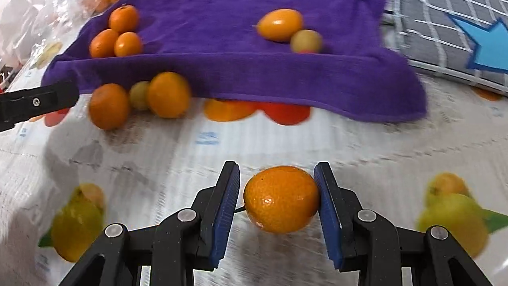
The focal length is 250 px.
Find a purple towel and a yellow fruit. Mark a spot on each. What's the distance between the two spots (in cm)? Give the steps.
Purple towel: pixel (197, 29), depth: about 25.9 cm
Yellow fruit: pixel (282, 195), depth: about 9.3 cm
Gap across the image: about 15.3 cm
Depth gap = 25.9 - 9.3 = 16.6 cm
Distance = sqrt(gap across the image^2 + depth gap^2) = sqrt(15.3^2 + 16.6^2) = 22.6 cm
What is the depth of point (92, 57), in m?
0.22
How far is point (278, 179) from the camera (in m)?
0.10
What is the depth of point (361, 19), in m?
0.20
